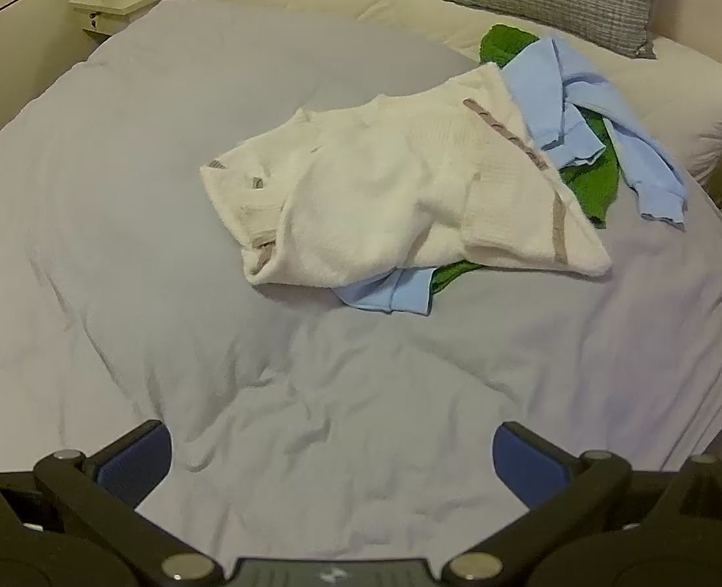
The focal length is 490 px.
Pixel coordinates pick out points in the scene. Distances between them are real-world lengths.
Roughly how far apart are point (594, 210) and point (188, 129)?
64.4 cm

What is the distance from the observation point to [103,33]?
167.5cm

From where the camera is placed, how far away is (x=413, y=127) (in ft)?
2.175

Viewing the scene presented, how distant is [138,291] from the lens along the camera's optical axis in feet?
1.961

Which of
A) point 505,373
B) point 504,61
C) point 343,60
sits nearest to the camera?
point 505,373

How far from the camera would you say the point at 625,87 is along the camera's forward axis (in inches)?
27.24

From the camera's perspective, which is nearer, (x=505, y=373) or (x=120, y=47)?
(x=505, y=373)

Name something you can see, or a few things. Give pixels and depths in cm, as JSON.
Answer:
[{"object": "bed", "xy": [13, 282], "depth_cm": 65.3}, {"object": "nightstand", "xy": [132, 5], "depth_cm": 139.9}]

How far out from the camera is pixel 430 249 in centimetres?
58.8

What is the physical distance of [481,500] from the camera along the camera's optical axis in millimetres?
444

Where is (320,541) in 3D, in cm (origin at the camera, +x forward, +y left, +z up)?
(43.6, 3.9, -24.0)

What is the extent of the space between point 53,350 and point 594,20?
98.8cm

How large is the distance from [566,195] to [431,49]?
1.532ft

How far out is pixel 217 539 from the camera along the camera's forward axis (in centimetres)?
44.1

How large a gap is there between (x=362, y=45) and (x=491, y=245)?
0.565 m

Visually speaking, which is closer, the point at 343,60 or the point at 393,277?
the point at 393,277

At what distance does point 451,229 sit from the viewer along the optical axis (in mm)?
579

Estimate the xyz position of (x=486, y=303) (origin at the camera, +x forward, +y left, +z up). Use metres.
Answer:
(0.566, -0.148, -0.011)
